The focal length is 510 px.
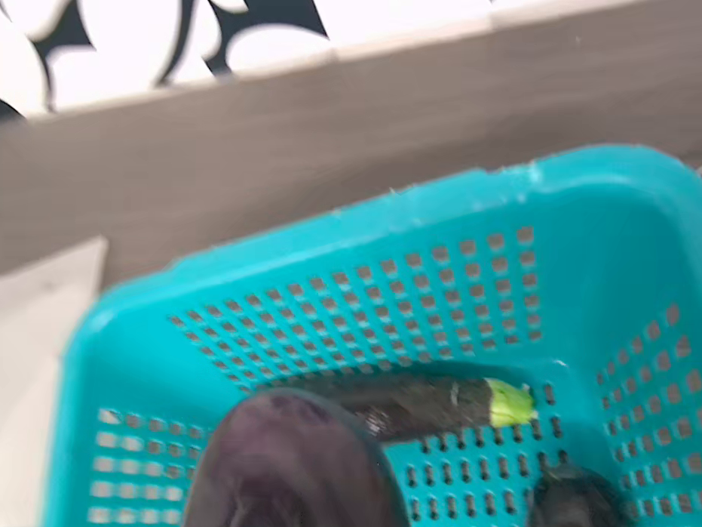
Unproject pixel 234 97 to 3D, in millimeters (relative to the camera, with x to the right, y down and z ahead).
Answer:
(-99, -125, 432)

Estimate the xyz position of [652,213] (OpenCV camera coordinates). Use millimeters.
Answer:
(94, -13, 170)

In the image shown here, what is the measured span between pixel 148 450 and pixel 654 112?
0.321 metres

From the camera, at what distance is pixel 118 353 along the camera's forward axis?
0.237 m

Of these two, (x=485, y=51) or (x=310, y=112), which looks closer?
(x=485, y=51)

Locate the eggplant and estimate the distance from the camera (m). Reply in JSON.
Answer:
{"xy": [289, 501], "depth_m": 0.070}

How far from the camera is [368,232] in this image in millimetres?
199

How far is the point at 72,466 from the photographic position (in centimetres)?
20.5

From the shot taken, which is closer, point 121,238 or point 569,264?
point 569,264

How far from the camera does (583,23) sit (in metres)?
0.347

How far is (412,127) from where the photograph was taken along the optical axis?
0.358 meters

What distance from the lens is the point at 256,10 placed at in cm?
42.7

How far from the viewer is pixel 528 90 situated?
339 mm

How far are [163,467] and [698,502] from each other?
0.738ft

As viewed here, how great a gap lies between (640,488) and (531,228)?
106 mm

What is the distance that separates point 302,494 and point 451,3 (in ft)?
1.261

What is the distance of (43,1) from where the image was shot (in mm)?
444

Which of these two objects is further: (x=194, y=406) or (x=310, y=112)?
(x=310, y=112)
